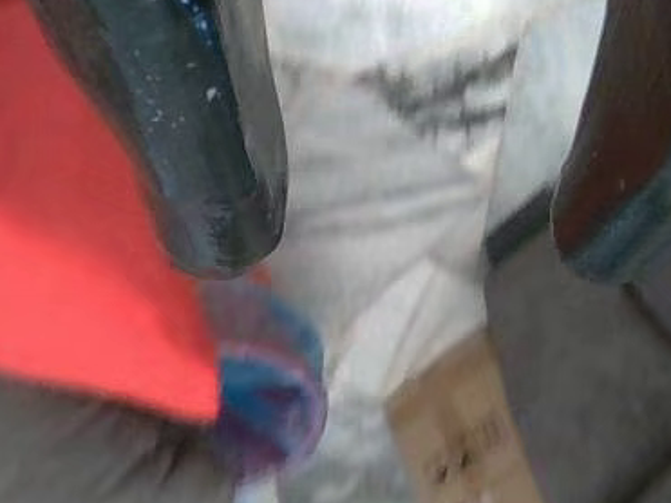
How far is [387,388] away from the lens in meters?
1.219

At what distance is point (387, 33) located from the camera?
811mm

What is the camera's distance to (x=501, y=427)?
104.2cm

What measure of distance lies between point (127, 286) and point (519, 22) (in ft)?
2.115

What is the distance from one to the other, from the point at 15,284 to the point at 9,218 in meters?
0.029

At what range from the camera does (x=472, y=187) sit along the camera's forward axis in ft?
3.184

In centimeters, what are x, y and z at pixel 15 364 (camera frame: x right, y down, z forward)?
(-15.0, 5.3, 33.8)

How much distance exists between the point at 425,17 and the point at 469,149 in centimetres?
19.4

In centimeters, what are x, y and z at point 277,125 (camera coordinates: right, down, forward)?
(-0.7, -1.6, 9.2)

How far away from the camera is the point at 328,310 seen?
1068 millimetres

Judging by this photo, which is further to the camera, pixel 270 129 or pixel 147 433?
pixel 147 433

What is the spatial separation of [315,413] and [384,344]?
35.2cm

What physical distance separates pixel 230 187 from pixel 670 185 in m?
0.045

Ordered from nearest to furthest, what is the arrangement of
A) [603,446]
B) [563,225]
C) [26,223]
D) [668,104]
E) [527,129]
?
[668,104] < [563,225] < [26,223] < [603,446] < [527,129]

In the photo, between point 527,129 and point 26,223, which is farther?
point 527,129

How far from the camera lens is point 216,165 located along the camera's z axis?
0.225 ft

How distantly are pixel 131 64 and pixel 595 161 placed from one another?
57mm

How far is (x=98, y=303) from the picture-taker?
0.334 meters

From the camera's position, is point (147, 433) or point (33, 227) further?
point (147, 433)

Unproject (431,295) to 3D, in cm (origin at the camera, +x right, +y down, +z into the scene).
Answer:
(14.6, 6.9, 109.1)

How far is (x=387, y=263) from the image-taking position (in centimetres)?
103.1

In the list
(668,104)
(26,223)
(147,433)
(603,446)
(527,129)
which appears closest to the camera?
(668,104)

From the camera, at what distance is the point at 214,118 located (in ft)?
0.208
